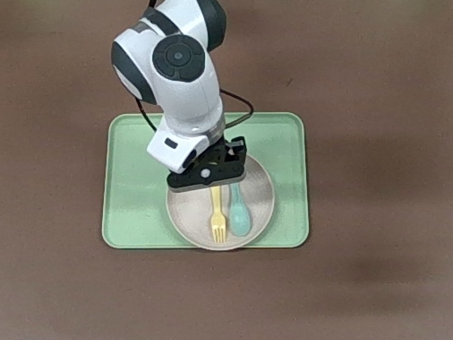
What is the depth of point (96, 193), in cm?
113.0
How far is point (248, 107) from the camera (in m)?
1.186
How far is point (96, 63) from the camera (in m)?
1.230
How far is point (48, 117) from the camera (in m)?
1.188
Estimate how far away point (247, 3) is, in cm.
126.0
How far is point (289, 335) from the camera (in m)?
1.028
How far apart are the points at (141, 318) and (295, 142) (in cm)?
43.9
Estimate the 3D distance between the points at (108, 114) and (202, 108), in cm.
43.5
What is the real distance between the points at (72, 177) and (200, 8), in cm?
47.4
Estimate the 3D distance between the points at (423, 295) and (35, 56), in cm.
89.6
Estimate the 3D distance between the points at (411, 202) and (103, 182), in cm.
58.6
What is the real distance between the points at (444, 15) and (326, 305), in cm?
66.7
